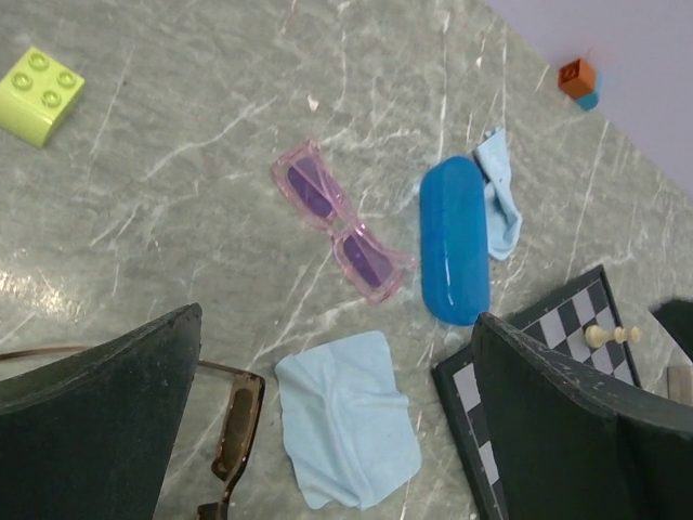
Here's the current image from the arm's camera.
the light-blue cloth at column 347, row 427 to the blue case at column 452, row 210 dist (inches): 8.3
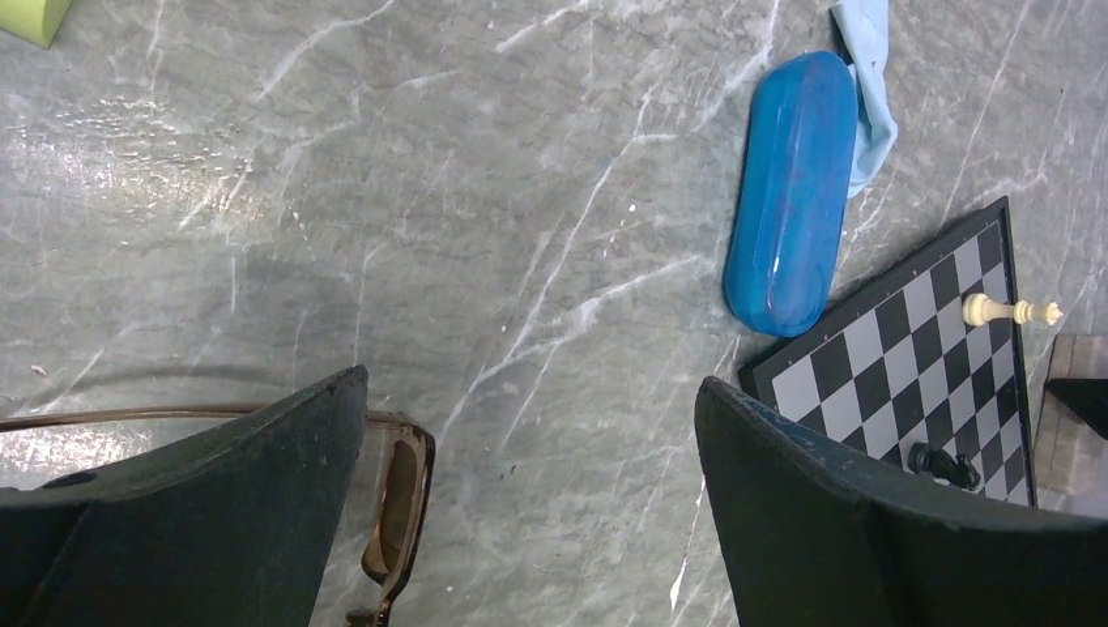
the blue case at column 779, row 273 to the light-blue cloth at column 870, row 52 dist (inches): 7.0
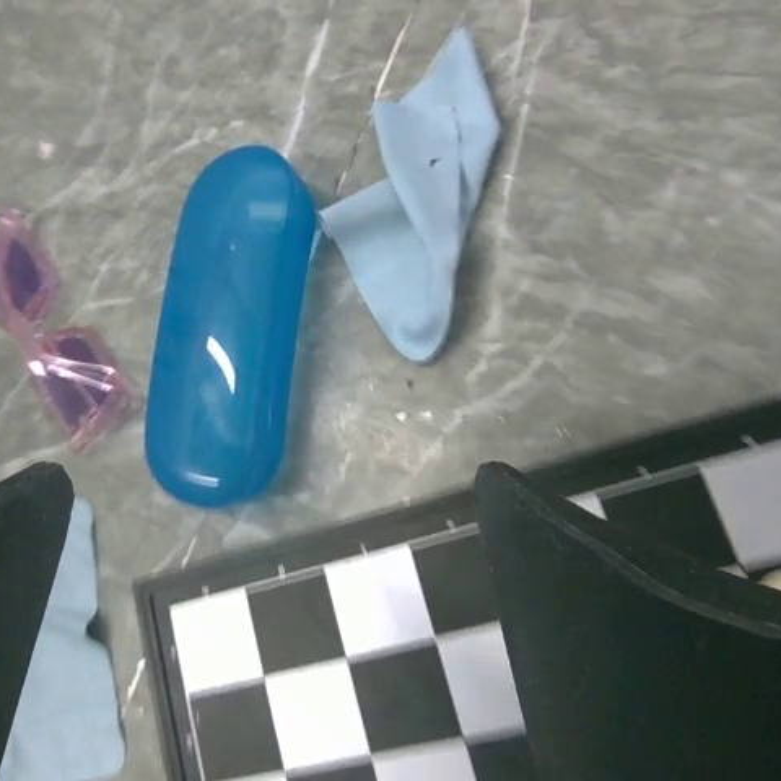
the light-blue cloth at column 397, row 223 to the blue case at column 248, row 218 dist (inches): 2.6
